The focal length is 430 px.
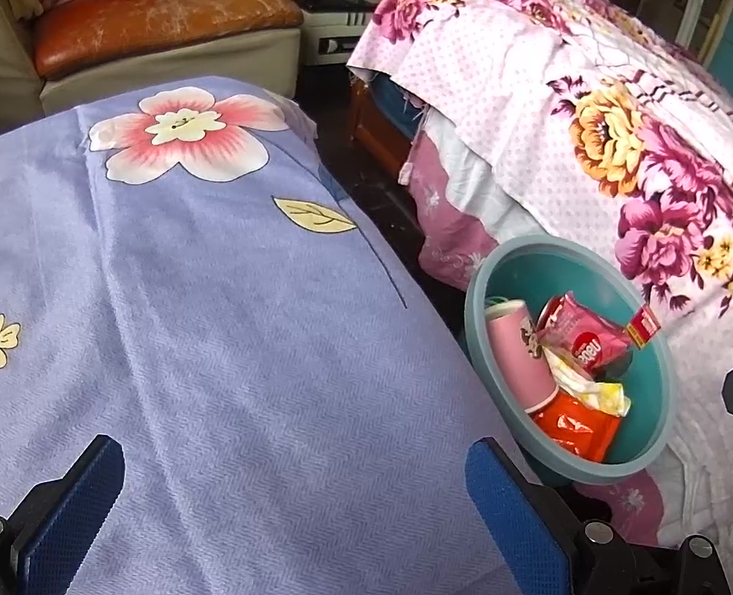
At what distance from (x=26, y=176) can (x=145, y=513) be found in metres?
0.27

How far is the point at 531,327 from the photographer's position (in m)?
0.35

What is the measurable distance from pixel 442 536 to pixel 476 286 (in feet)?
0.69

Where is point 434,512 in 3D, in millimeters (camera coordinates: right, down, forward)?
(34, 96, 175)

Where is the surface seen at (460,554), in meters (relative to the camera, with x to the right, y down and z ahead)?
(0.047, 0.114, 0.164)

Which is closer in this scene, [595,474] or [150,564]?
[150,564]

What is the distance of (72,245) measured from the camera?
217mm

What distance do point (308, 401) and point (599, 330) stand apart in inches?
9.94

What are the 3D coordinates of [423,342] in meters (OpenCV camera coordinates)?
(0.031, 0.024, 0.227)

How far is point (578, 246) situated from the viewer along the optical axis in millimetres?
401

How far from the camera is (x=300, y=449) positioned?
7.08 inches

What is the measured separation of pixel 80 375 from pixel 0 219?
159mm

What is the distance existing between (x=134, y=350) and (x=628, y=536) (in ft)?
2.16

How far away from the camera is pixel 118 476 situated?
0.09m

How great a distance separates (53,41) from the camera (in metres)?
0.62

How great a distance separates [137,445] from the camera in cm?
16.3

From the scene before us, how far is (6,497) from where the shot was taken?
12.8 cm

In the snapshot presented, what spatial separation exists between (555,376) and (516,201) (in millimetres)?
262

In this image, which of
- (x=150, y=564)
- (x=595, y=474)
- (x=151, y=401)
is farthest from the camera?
(x=595, y=474)

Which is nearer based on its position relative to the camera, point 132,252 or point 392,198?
point 132,252

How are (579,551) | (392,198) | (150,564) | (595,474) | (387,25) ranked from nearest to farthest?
(579,551), (150,564), (595,474), (387,25), (392,198)

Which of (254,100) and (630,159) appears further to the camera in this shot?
(630,159)

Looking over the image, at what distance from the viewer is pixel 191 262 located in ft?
0.74
